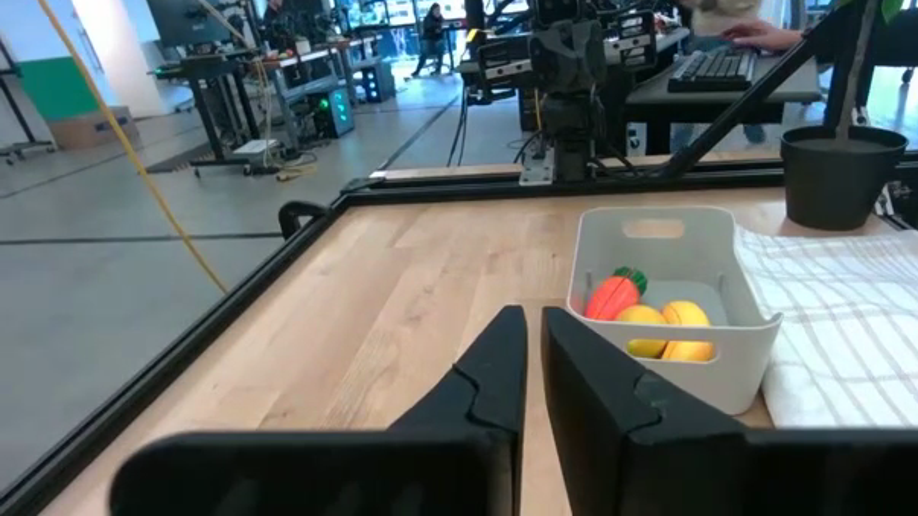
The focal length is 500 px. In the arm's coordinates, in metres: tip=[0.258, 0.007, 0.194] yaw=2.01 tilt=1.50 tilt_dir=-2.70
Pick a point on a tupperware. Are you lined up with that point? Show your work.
Tupperware: at (669, 332)
Spot straight below the gripper: below the picture
Gap right in the picture ≈ 0.089 m
Gap up in the picture ≈ 0.167 m
Picture right, in the arm's axes = (cos(yaw), sin(yaw)) = (cos(2.01), sin(2.01)) = (-0.425, 0.905)
Picture up, in the arm's axes = (-sin(yaw), cos(yaw)) = (-0.905, -0.425)
Move = gap right · picture right + gap up · picture up = 0.089 · (-0.425, 0.905) + 0.167 · (-0.905, -0.425) = (-0.189, 0.010) m
Target = tip + move = (0.258, 0.007) + (-0.189, 0.010) = (0.069, 0.017) m
Length of the move = √((-0.189)² + 0.010²) = 0.189 m
Lined up (within 0.02 m)? 0.189 ≥ 0.02, so no
